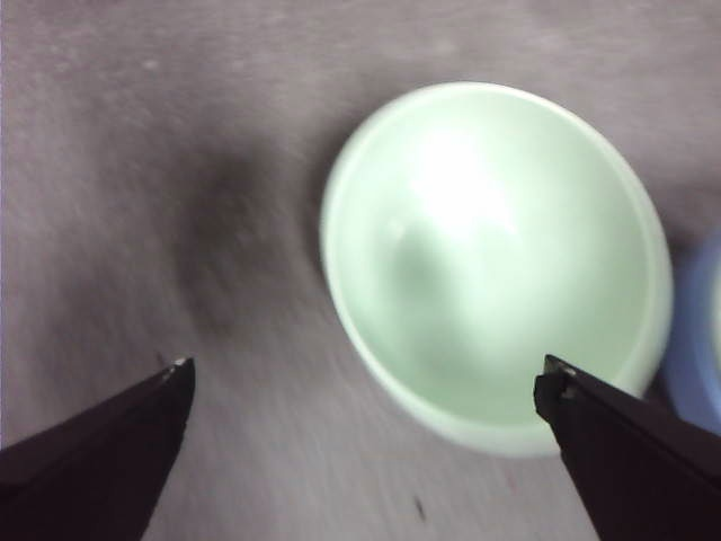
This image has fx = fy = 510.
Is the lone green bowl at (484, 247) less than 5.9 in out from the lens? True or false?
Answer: False
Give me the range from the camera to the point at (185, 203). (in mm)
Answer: 237 mm
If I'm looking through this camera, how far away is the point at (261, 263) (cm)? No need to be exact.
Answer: 24 cm
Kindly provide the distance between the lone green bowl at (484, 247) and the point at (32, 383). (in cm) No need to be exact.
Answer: 21 cm
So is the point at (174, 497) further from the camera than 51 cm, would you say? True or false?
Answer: False
